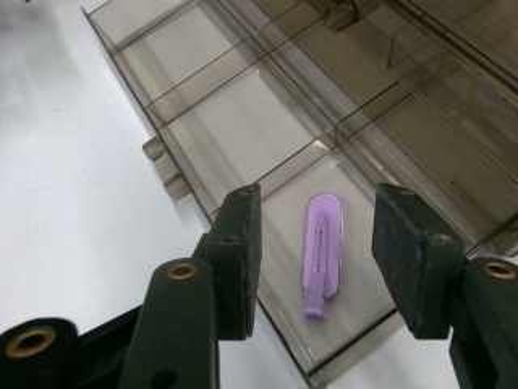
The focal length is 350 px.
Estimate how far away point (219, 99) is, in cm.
19.1
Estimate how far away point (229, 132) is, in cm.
18.2
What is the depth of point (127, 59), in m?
0.216
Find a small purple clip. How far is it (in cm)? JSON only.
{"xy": [322, 226], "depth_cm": 14.8}
